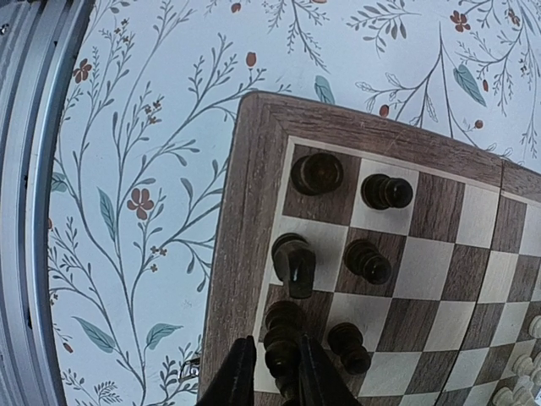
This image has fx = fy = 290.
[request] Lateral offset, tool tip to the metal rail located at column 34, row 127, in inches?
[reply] 6.1 inches left
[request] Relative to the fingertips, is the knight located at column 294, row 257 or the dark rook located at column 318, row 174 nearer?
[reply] The knight
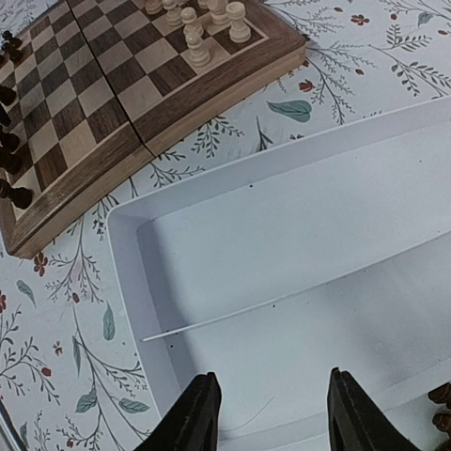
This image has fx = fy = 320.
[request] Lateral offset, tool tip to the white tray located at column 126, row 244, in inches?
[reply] 3.6 inches left
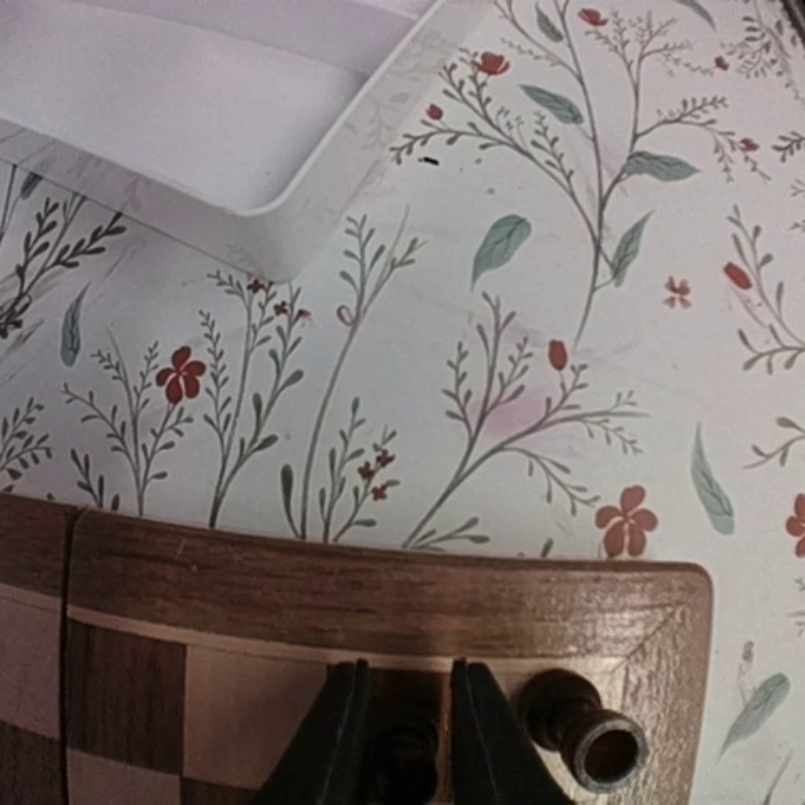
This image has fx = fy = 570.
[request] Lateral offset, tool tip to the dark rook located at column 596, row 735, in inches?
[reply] 1.1 inches right
